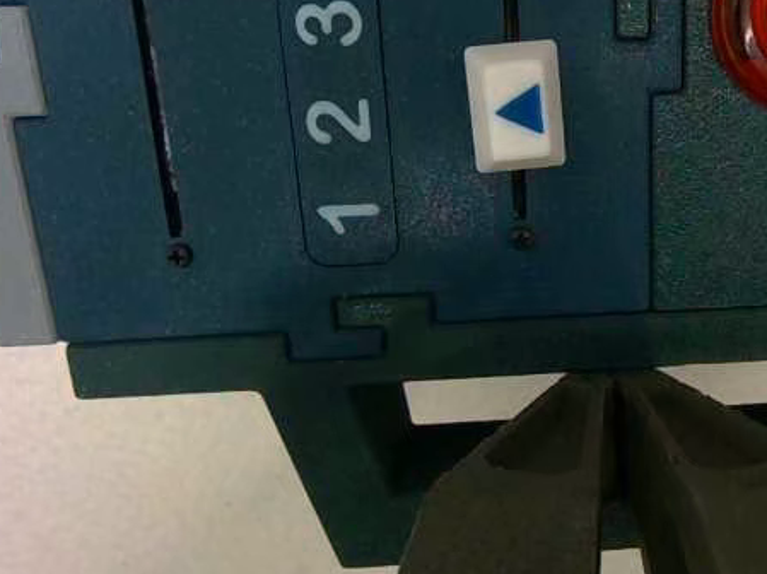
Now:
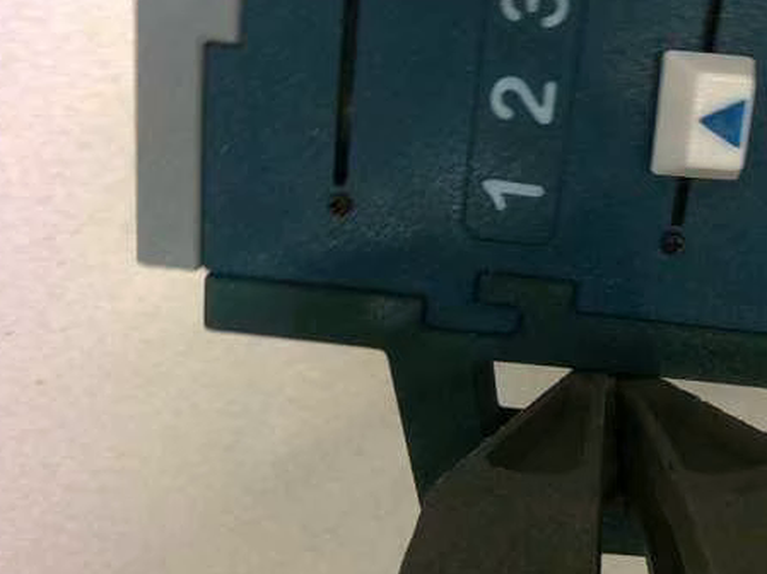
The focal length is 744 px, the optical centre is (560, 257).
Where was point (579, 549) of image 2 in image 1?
on the gripper
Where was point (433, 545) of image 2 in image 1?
on the gripper
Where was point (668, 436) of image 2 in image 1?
on the gripper
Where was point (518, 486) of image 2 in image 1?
on the gripper
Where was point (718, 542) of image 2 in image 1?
on the gripper
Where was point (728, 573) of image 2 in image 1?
on the gripper
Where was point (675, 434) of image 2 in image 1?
on the gripper
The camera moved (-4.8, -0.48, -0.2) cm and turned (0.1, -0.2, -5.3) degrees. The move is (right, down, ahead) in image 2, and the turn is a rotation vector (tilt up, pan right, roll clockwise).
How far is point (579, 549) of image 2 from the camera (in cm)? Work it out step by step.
Same point in image 1: it moves with the camera, so can't triangulate
Depth ≈ 7.2 cm
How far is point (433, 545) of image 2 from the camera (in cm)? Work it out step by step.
Same point in image 1: it moves with the camera, so can't triangulate
Depth ≈ 7.3 cm
